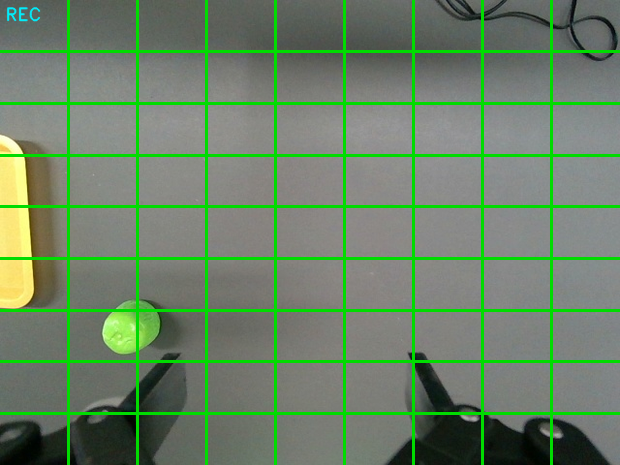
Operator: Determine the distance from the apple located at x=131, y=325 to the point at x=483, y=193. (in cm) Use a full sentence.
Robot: Going straight from the apple located at x=131, y=325 to the point at x=483, y=193 covers 55.8 centimetres.
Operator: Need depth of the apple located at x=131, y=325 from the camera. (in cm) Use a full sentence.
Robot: The depth at the apple located at x=131, y=325 is 54.6 centimetres.
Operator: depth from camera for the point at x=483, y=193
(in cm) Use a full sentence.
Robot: The camera sees the point at x=483, y=193 at a depth of 55.9 centimetres.
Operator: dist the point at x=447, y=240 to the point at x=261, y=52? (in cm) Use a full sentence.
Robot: The Euclidean distance from the point at x=447, y=240 to the point at x=261, y=52 measures 39.2 centimetres.
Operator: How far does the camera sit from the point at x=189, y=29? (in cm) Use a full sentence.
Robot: Measured from the camera, the point at x=189, y=29 is 53.3 centimetres away.
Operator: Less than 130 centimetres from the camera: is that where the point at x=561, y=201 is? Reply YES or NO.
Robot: YES
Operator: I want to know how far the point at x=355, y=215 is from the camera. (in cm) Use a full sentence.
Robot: From the lens, the point at x=355, y=215 is about 57.0 centimetres away.
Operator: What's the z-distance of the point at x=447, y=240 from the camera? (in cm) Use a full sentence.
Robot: The distance between the lens and the point at x=447, y=240 is 57.3 centimetres.
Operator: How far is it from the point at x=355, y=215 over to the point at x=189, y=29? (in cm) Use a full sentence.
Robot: As the crow flies, the point at x=355, y=215 to the point at x=189, y=29 is 36.0 centimetres.
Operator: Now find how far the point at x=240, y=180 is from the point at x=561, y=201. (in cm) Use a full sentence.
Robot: The Euclidean distance from the point at x=561, y=201 to the point at x=240, y=180 measures 48.3 centimetres.
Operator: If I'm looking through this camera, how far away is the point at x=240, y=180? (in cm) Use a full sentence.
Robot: The point at x=240, y=180 sits 56.6 centimetres from the camera.
